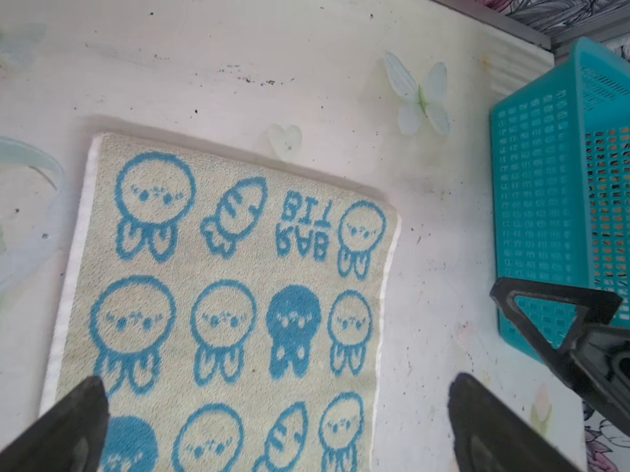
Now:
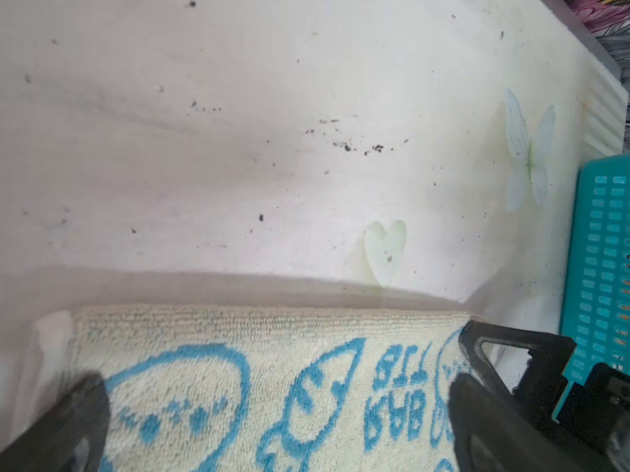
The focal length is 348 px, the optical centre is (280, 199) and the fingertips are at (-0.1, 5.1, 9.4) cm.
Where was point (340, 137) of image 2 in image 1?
[242, 75]
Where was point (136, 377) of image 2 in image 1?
[137, 167]
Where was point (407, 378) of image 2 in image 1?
[311, 221]
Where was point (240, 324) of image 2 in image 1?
[187, 152]
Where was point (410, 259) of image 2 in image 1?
[308, 151]
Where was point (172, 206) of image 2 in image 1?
[148, 100]
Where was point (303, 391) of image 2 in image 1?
[228, 203]
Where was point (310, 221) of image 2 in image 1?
[227, 117]
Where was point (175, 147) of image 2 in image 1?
[147, 74]
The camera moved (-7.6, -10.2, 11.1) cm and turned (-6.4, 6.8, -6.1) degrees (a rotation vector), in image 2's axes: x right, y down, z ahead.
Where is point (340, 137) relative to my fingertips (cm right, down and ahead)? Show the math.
In image 1: (242, 75)
Lens distortion: small
Corrected for the turn = (242, 75) rotated by (6.4, -6.8, 6.1) degrees = (213, 20)
Shift in x = 213 - 340 = -127 px
Pixels from centre = 213 - 280 = -67 px
Depth = (focal length * move right - pixels from centre * move ahead) / shift = (348 * (-7.6) - (-67) * 11.1) / (-127) = (-2644.8 - (-743.7)) / (-127) = -1901.1 / (-127) = 15.0 cm
Right of the camera ~ 2.6 cm
Down from the camera ~ -2.5 cm
Offset = (right, down, depth) - fingertips = (2.6, -2.5, 15.0) - (-0.1, 5.1, 9.4) = (2.7, -7.6, 5.6) cm
Is that point where the fingertips would close? no
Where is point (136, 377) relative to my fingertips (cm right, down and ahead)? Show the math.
In image 1: (137, 167)
Lens distortion: small
Corrected for the turn = (137, 167) rotated by (6.4, -6.8, 6.1) degrees = (89, 105)
Shift in y = 105 - 377 = -272 px
Pixels from centre = 105 - 199 = -94 px
Depth = (focal length * move down - pixels from centre * move ahead) / shift = (348 * (-10.2) - (-94) * 11.1) / (-272) = (-3549.6 - (-1043.4)) / (-272) = -2506.2 / (-272) = 9.2 cm
Right of the camera ~ -3.8 cm
Down from the camera ~ 4.4 cm
Offset = (right, down, depth) - fingertips = (-3.8, 4.4, 9.2) - (-0.1, 5.1, 9.4) = (-3.7, -0.7, -0.2) cm
Is that point where the fingertips would close? maybe
